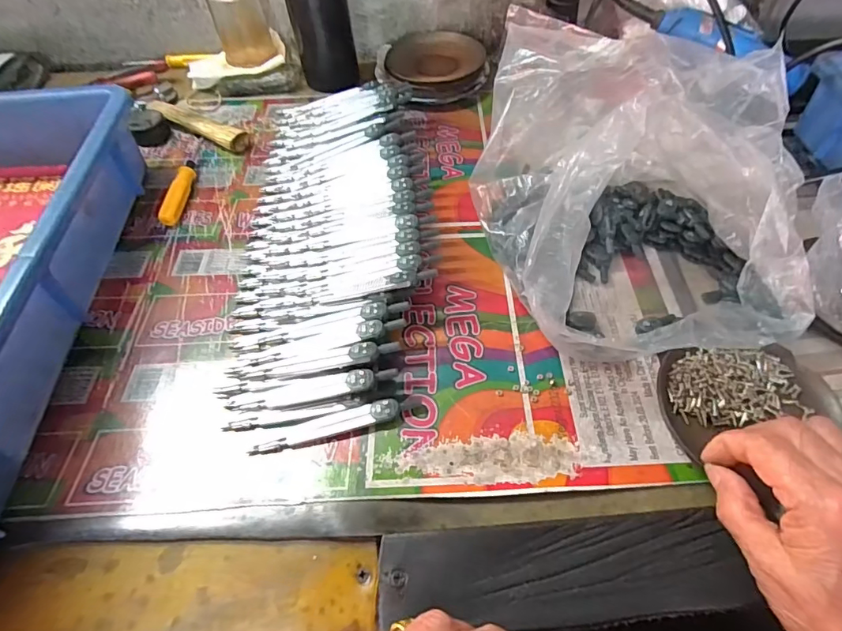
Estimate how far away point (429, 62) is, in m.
0.54
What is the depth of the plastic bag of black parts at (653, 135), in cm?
36.9
